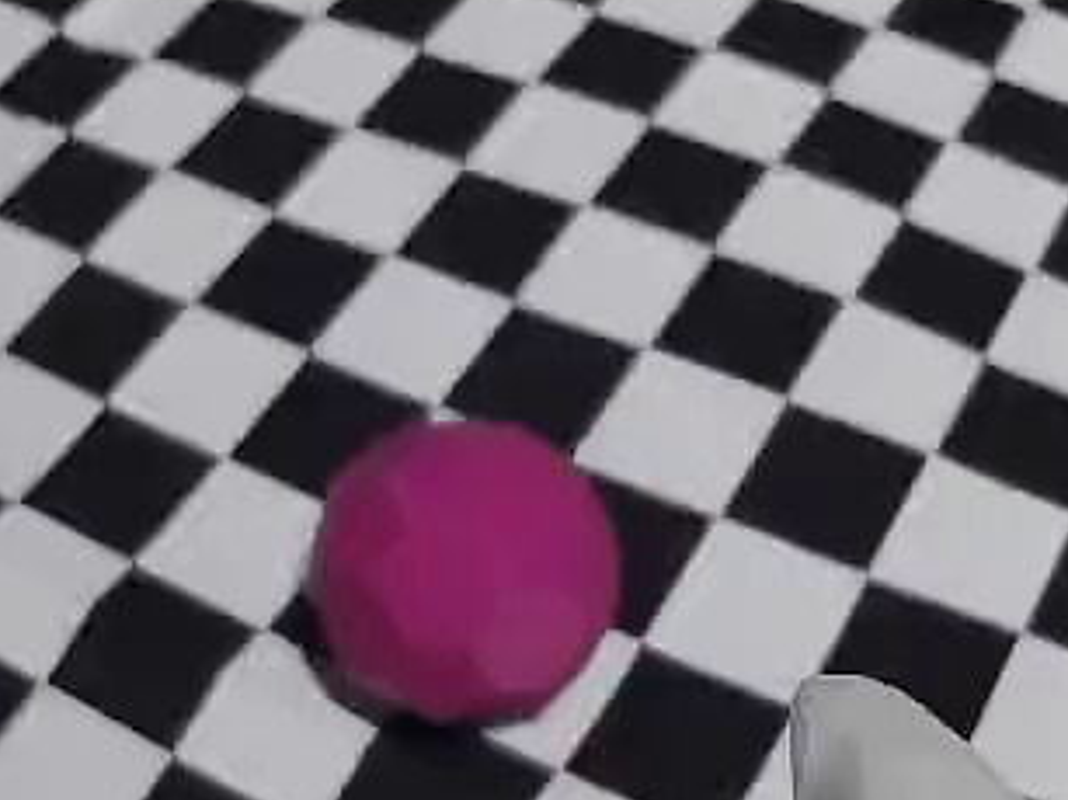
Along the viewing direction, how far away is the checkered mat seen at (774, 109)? 28.7 centimeters
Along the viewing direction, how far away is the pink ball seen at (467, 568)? 19.7 centimeters
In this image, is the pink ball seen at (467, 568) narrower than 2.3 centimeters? No
